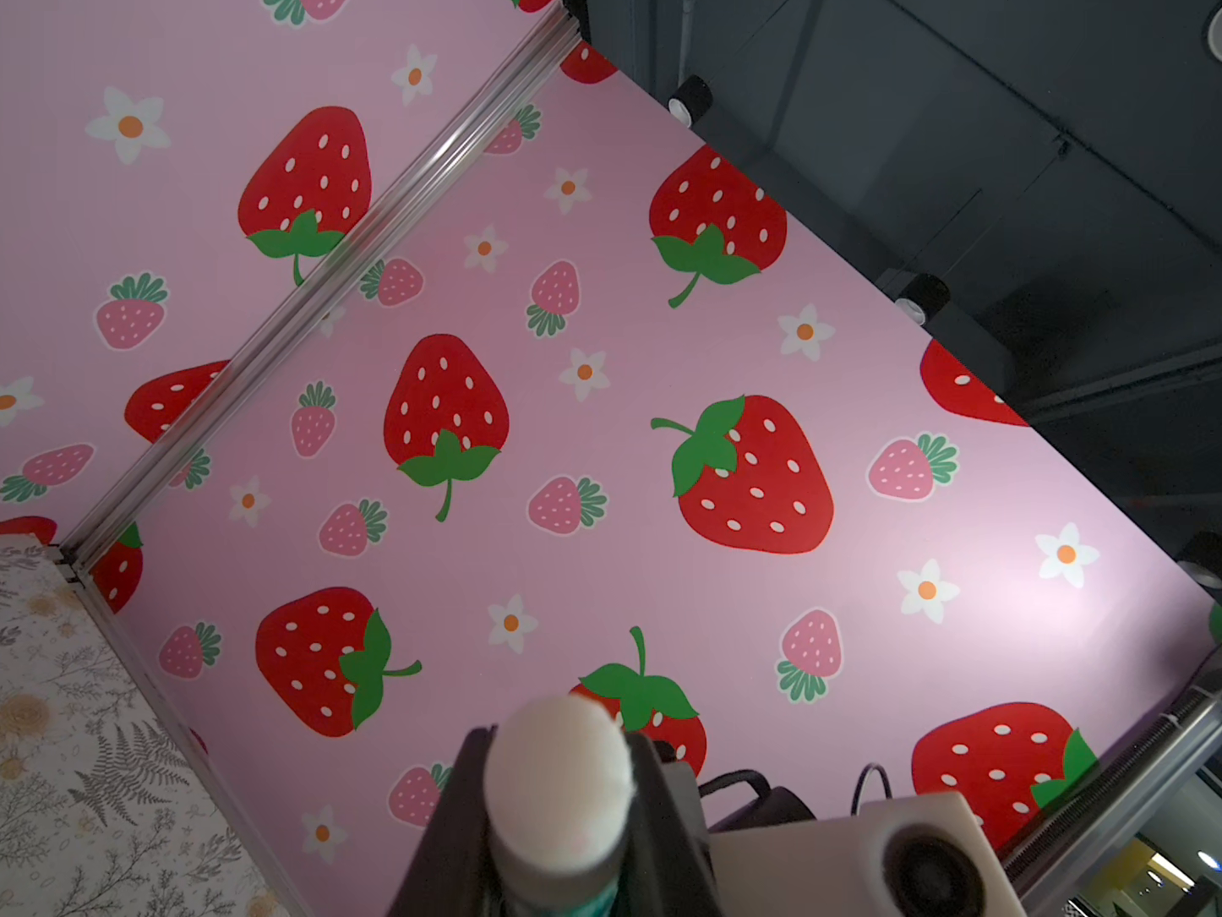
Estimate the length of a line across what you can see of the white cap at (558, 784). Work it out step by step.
Actual size ≈ 1.8 cm
Edges: (483, 784), (633, 784)
Size in pixels = 633 − 483 = 150 px
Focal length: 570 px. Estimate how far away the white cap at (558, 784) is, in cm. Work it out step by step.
Depth = focal length × actual size / size in pixels = 570 × 1.8 / 150 = 6.8 cm
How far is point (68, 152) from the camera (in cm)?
48.2
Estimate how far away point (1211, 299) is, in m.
2.028
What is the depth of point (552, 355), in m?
0.697
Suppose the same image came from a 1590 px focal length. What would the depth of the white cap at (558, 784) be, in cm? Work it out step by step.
Depth = focal length × actual size / size in pixels = 1590 × 1.8 / 150 = 19.1 cm
